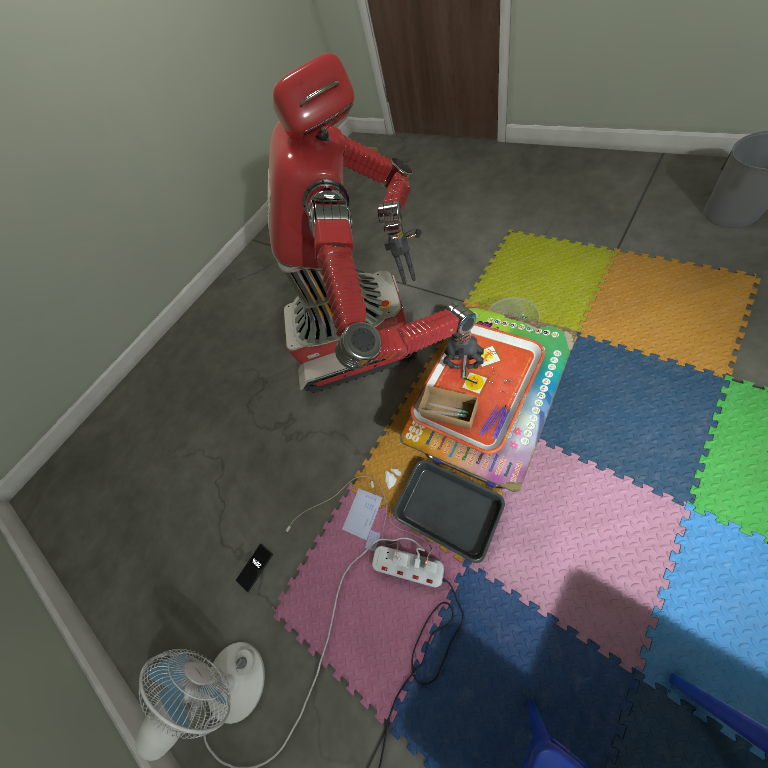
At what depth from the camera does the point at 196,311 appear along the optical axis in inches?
85.73

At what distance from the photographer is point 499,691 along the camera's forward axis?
99.6cm

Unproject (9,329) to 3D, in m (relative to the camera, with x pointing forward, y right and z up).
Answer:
(1.591, -1.692, 0.246)

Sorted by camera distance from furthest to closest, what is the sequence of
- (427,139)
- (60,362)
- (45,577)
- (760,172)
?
(427,139) → (60,362) → (45,577) → (760,172)

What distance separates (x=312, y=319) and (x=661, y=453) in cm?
132.8

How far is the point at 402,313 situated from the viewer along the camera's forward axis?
4.870 feet

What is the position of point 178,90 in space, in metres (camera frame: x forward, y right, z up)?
(1.770, -1.033, 1.475)

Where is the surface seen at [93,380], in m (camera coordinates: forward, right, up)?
(1.943, -1.603, 0.019)

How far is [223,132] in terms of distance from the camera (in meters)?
2.012

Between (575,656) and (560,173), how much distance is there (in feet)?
7.195

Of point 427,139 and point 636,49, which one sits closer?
point 636,49

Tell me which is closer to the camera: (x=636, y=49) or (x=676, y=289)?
(x=676, y=289)

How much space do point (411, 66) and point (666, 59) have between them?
4.364ft

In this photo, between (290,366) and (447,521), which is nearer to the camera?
(447,521)

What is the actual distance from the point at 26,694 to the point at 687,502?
6.824 feet

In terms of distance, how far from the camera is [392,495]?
4.370 feet

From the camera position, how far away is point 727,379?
1229 millimetres

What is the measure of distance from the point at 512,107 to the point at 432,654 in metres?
2.673

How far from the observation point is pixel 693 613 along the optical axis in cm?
97.1

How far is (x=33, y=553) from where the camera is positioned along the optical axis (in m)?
1.583

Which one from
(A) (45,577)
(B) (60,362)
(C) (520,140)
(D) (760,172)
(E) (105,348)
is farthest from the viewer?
(C) (520,140)

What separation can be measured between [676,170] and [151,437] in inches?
115.87

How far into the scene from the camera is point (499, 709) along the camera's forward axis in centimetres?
97.7
